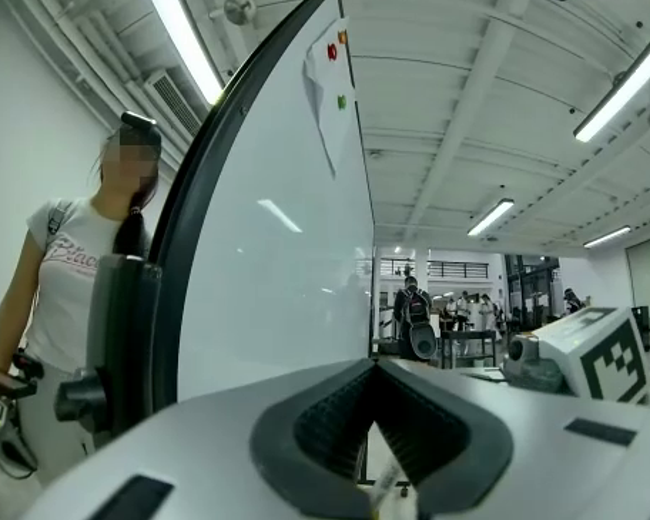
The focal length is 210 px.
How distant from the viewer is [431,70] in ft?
3.615

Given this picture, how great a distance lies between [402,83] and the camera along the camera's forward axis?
127.6 cm

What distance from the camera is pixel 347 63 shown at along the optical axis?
0.379m

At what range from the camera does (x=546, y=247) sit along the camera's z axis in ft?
8.014

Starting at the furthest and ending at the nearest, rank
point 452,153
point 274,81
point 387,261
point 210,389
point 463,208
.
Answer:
point 387,261 → point 463,208 → point 452,153 → point 274,81 → point 210,389

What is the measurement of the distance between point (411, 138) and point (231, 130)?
2168 mm

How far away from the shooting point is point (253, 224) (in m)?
0.166

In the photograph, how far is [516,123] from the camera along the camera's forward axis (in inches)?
46.66

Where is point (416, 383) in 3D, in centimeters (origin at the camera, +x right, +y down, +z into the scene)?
(3.4, 5.0, 7.3)

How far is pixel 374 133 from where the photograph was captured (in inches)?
72.22

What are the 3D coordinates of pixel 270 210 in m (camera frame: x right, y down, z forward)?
(-0.048, -0.043, 0.187)

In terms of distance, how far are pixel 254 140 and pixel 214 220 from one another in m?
0.070

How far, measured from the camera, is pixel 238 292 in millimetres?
155

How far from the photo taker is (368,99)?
4.883ft

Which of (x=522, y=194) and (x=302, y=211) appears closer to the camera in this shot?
(x=302, y=211)

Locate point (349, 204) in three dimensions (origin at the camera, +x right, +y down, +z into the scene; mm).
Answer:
(60, -142, 536)

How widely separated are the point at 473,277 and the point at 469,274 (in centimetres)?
9.1

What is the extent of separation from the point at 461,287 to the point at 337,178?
3421mm

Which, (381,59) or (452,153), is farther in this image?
(452,153)

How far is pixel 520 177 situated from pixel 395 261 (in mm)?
2077

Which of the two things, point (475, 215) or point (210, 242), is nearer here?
point (210, 242)

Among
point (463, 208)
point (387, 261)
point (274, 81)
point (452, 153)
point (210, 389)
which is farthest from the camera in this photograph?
point (387, 261)

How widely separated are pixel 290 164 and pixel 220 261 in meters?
0.126
